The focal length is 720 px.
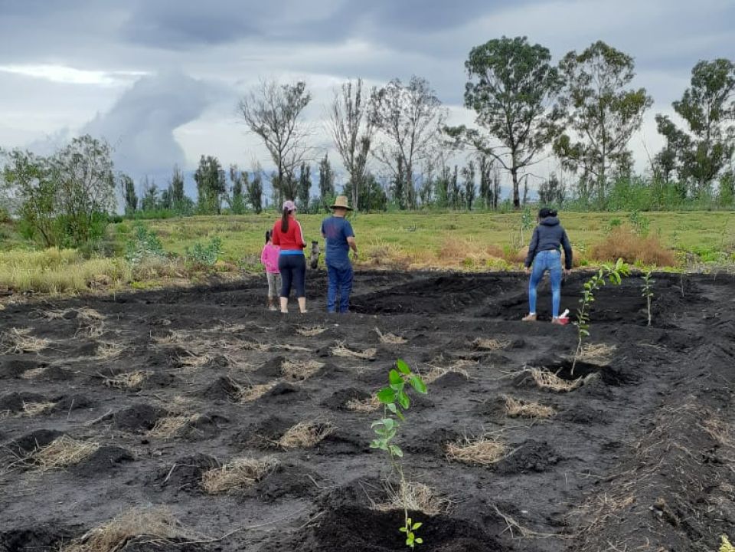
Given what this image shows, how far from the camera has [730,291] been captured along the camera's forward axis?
11.8m

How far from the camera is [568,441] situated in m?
4.74

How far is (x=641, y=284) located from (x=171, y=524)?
10.8 metres

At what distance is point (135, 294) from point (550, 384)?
8554 millimetres

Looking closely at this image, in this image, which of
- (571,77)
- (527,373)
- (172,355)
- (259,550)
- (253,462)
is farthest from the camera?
(571,77)

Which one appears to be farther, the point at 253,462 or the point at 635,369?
the point at 635,369

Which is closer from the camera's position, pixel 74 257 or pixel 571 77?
pixel 74 257

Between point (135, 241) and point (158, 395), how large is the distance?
13.2m

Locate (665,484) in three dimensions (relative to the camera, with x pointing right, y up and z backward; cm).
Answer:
(152, -106, -370)

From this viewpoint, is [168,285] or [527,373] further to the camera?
[168,285]

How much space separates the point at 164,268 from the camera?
14.6m

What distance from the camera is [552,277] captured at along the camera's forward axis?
28.9 ft

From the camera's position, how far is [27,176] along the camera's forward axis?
16.5 meters

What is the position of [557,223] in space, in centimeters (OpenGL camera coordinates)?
(229, 63, -870)

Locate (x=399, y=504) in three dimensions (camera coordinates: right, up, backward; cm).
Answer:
(16, -113, -357)

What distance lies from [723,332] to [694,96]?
4179cm

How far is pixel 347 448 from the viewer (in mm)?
4621

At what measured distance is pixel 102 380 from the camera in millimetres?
6480

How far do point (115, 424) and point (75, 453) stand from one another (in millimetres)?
700

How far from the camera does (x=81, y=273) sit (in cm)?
1284

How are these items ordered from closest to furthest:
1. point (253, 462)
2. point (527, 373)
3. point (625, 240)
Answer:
1. point (253, 462)
2. point (527, 373)
3. point (625, 240)

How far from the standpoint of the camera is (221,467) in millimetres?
4262

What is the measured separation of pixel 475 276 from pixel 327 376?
8453mm
